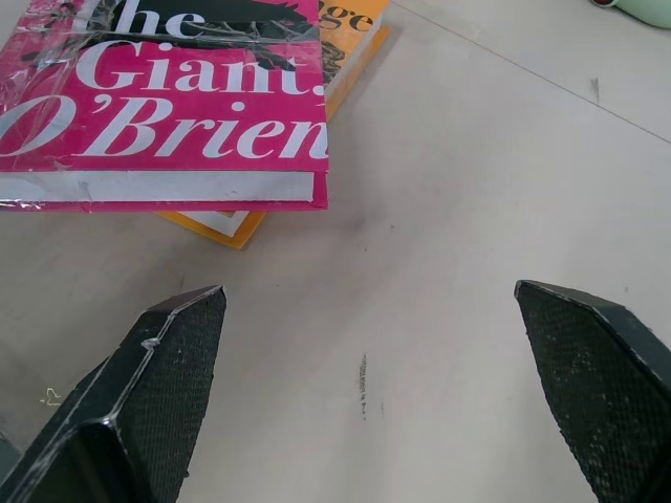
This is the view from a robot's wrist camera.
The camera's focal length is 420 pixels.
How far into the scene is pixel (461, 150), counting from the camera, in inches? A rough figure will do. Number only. 11
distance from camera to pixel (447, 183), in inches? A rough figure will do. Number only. 10
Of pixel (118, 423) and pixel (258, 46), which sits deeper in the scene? pixel (258, 46)
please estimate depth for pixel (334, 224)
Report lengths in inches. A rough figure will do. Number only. 9
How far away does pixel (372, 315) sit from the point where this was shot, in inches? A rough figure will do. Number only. 8
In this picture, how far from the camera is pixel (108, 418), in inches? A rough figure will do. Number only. 2
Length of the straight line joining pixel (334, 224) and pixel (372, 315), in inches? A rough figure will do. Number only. 2
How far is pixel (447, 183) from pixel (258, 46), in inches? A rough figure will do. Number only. 5
